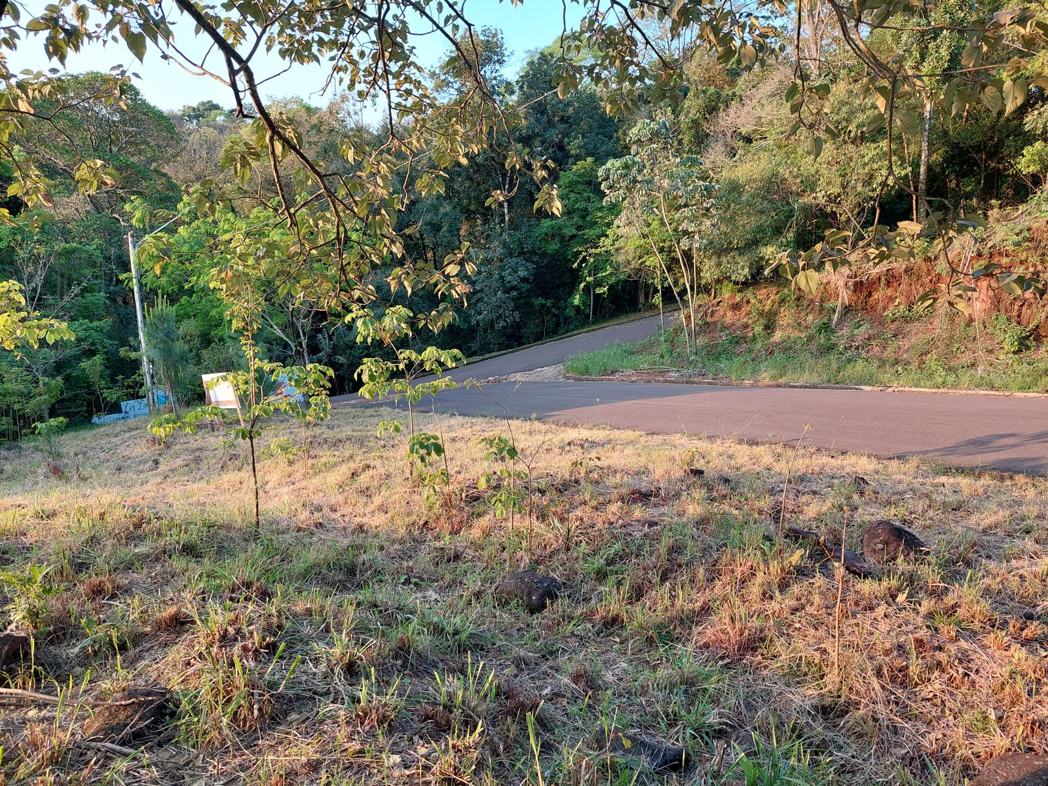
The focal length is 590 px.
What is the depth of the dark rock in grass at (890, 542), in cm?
337.3
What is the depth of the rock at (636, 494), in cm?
453.5
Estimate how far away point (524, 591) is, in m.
3.072
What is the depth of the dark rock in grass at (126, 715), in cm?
188.4
